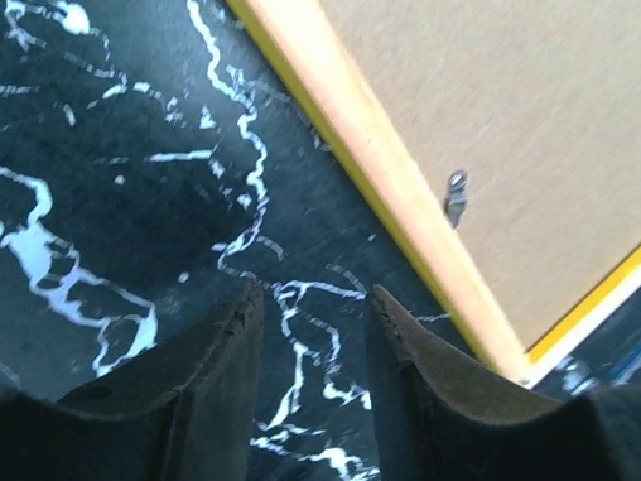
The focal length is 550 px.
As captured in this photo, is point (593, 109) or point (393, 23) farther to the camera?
point (593, 109)

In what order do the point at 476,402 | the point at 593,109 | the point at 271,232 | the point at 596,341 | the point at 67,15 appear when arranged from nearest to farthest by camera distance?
the point at 476,402 → the point at 67,15 → the point at 271,232 → the point at 593,109 → the point at 596,341

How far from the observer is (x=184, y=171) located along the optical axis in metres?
0.159

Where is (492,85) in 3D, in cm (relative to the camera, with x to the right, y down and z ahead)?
(5.9, -5.3, 18.4)

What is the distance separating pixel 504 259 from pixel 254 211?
113 millimetres

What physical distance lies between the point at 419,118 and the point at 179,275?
93 millimetres

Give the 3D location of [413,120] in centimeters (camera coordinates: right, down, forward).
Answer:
(3.0, -3.9, 17.6)

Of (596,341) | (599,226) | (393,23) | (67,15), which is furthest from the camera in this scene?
(596,341)

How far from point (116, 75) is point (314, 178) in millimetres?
69

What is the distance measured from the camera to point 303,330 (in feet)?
0.690

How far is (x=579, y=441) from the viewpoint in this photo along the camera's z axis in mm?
35

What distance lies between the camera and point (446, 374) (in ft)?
0.276

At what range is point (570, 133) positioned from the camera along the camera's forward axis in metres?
0.213

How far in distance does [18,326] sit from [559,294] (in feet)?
0.746

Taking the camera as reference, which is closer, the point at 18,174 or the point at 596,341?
the point at 18,174

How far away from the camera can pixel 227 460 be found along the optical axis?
0.099m

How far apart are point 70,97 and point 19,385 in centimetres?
9.1

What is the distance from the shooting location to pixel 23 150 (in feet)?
0.451

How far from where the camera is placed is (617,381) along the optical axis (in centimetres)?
35.8

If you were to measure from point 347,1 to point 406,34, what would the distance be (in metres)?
0.023

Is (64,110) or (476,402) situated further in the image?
(64,110)

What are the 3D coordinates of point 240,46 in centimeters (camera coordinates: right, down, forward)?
(-2.2, -5.4, 15.0)

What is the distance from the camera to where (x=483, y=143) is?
19.4 centimetres
